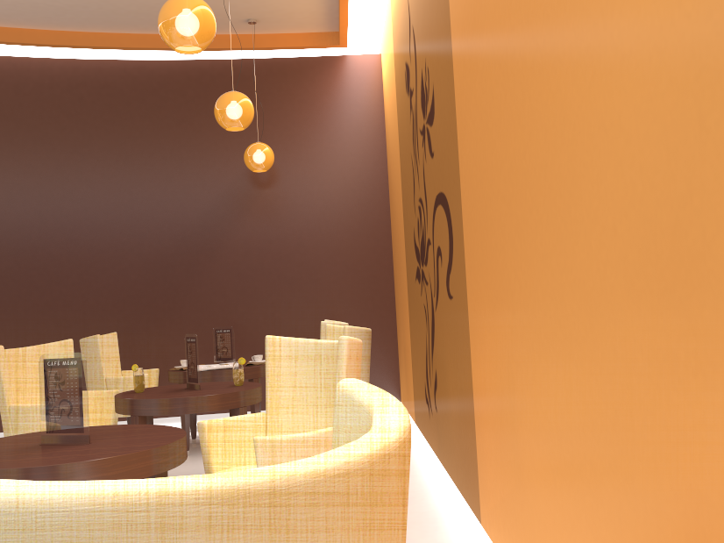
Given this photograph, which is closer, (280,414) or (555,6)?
(555,6)

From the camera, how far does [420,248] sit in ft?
18.0

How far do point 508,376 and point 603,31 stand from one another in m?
1.43

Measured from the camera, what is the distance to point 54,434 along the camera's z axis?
114 inches

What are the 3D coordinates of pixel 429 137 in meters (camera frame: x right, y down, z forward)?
(0.40, -0.80, 4.66)

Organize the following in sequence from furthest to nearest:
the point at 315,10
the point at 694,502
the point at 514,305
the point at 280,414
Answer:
the point at 315,10 → the point at 280,414 → the point at 514,305 → the point at 694,502

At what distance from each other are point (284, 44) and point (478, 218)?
18.0 ft

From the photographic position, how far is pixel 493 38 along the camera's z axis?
272cm

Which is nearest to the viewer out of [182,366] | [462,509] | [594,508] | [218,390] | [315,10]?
[594,508]

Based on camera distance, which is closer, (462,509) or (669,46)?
(669,46)

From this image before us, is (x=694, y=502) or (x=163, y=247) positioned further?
(x=163, y=247)

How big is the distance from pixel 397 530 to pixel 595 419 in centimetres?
110

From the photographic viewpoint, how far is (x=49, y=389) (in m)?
2.90

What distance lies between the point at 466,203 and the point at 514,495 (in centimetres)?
130

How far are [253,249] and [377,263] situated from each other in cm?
130

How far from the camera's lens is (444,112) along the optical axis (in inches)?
156

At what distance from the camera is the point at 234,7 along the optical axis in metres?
7.34

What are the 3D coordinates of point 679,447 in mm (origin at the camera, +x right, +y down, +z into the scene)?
(564, 313, 1379)

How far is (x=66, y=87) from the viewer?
25.9 ft

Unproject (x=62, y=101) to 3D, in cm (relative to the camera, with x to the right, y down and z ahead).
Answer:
(-303, -172, 787)

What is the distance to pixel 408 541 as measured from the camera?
145 inches

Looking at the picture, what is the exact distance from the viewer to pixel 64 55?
8046mm

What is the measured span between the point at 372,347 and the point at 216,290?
173 cm
